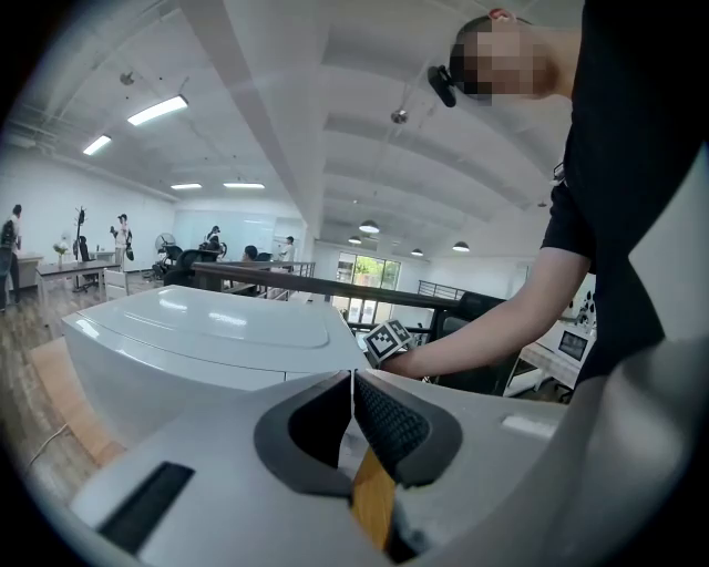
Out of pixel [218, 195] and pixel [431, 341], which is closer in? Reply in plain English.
Pixel [431, 341] is nearer the lens.
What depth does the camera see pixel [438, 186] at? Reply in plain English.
3.32 m from the camera.
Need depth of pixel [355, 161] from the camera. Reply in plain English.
The camera is 3.06 m from pixel [355, 161].
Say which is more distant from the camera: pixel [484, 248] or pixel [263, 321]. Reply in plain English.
Pixel [484, 248] is more distant.
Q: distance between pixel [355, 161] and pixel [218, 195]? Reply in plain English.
Roughly 4.08 m.
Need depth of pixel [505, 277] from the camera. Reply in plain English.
3.99 m, roughly.
